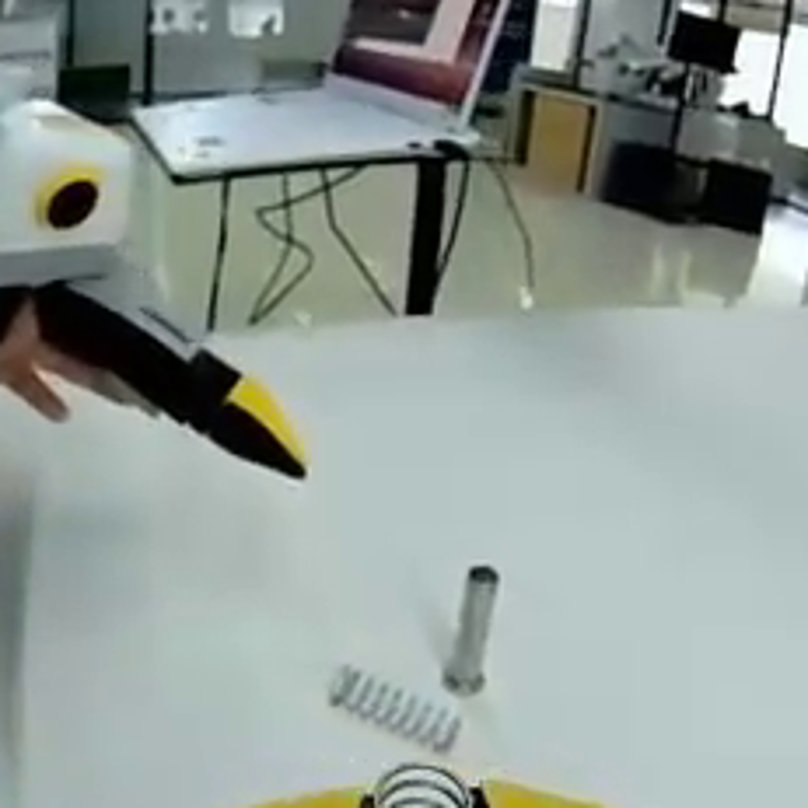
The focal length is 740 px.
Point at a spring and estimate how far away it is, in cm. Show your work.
Location: (362, 694)
Edges: (332, 682), (455, 735)
Size in pixels = √((455 − 332)² + (735 − 682)²) = 134 px
True size ≈ 5.2 cm
Depth = focal length × true size ÷ size in pixels = 740 × 5.2 ÷ 134 = 28.7 cm
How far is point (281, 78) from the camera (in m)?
4.911
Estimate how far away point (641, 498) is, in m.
0.420
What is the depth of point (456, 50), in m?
0.573
